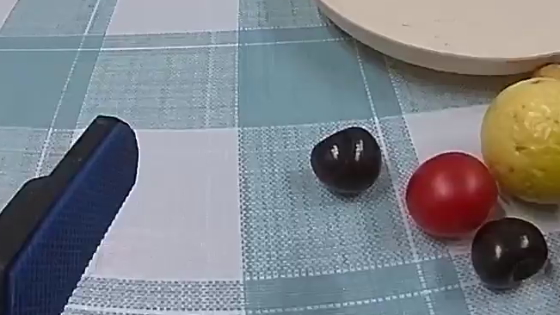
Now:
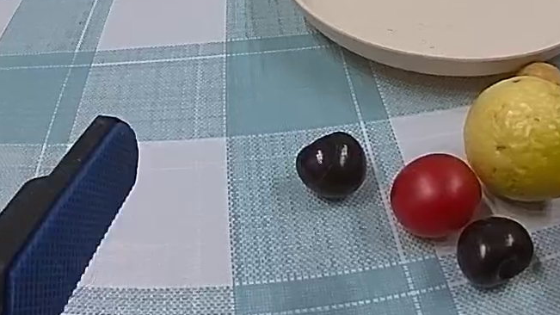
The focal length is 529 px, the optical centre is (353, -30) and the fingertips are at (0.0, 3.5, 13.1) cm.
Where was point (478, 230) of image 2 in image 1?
[493, 230]
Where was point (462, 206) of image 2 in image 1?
[478, 206]
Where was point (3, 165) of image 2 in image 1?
[7, 150]
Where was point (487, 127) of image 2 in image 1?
[506, 128]
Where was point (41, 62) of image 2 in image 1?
[48, 45]
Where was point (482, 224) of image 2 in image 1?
[496, 224]
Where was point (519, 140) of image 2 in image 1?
[538, 142]
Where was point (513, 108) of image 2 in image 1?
[533, 109]
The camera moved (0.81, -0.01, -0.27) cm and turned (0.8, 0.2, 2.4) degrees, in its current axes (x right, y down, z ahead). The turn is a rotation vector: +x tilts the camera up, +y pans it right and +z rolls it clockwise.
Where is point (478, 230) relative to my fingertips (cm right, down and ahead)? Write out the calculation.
In image 1: (493, 230)
Lens distortion: too large to triangulate
Estimated depth ≈ 15.5 cm
Right of the camera ≈ 4.1 cm
Down from the camera ≈ 8.5 cm
Offset = (right, down, depth) - fingertips = (4.1, 8.5, 15.5) - (0.0, 3.5, 13.1) = (4.1, 5.0, 2.4) cm
Between the fingers? no
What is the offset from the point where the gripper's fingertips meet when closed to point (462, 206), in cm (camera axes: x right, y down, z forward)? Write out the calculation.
In image 1: (478, 206)
Lens distortion: too large to triangulate
Estimated depth ≈ 16.2 cm
Right of the camera ≈ 3.7 cm
Down from the camera ≈ 7.9 cm
Offset = (right, down, depth) - fingertips = (3.7, 7.9, 16.2) - (0.0, 3.5, 13.1) = (3.7, 4.4, 3.1) cm
Between the fingers? no
